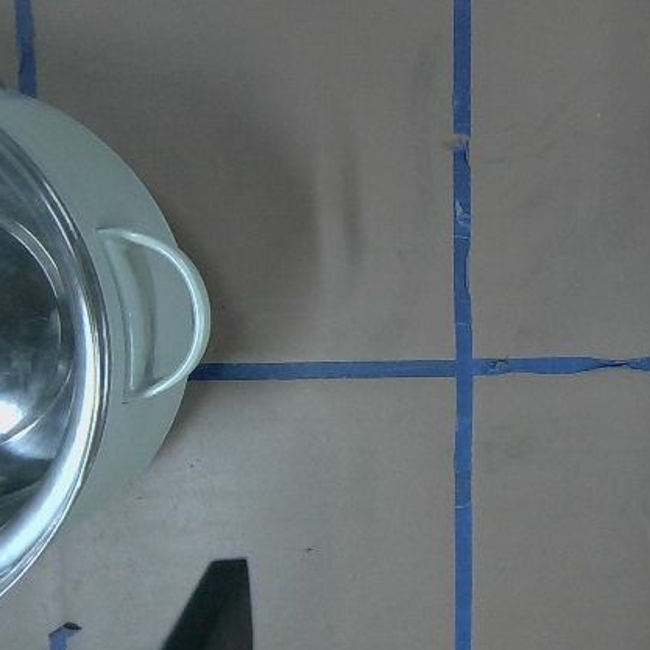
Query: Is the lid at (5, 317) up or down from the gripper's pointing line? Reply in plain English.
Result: To aim directly at the lid at (5, 317), the end effector must shift, in its own frame, up.
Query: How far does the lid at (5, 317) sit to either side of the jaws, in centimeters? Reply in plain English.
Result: Laterally, the lid at (5, 317) lies away from the gripper tips by 22.3cm left.
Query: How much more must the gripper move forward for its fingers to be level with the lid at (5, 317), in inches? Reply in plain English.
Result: Along where the gripper points, the separation between its tips and the lid at (5, 317) is 8.6in.
